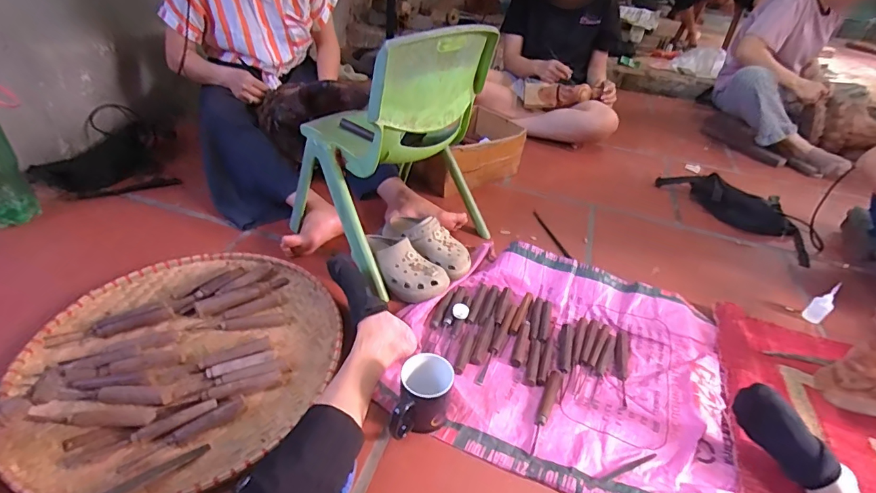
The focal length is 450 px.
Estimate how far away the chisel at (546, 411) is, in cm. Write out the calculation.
Edge pixels: (561, 373), (530, 454)
Physical size ≈ 14.3 cm
Apparent size = √((561 - 530)² + (454 - 373)²) = 87 px
Depth = focal length · physical size / apparent size = 450 · 14.3 / 87 = 74.0 cm
